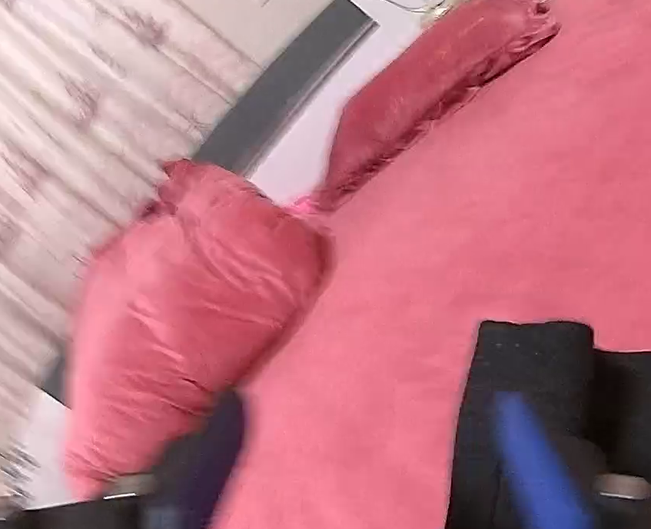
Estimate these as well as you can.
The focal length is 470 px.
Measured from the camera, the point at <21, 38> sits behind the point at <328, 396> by 75 cm.
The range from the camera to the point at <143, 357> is 88 cm.
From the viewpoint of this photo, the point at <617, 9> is 60 cm away.
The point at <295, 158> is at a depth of 171 cm.
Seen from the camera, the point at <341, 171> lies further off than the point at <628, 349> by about 92 cm.
